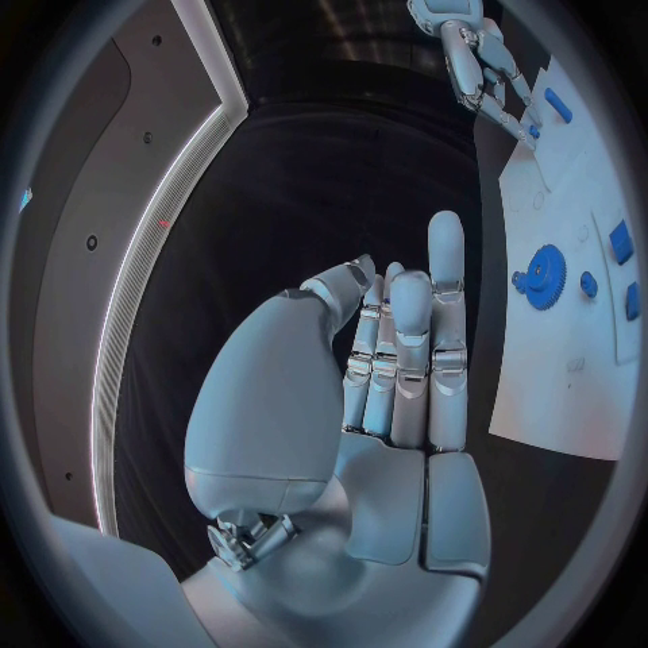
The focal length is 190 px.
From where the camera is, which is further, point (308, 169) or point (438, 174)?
point (308, 169)

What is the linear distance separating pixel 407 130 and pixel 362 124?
0.215 m

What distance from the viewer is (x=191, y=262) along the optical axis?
2.690 feet

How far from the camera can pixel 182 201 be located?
38.55 inches

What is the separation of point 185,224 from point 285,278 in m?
0.883

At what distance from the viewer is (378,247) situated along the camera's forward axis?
0.572 meters

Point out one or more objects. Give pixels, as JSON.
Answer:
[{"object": "gear", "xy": [544, 274]}]

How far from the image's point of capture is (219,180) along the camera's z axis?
0.885 meters

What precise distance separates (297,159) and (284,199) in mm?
198

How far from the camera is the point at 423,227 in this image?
21.51 inches

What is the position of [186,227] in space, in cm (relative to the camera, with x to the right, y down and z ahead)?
(-87.2, -48.9, 89.8)

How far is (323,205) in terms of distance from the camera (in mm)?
652

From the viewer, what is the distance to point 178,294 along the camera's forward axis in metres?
0.807

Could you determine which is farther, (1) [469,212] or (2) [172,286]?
(2) [172,286]

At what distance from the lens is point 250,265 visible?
27.51 inches

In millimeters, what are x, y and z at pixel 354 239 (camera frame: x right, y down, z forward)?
(93, -232, 597)

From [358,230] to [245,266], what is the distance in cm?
46.3
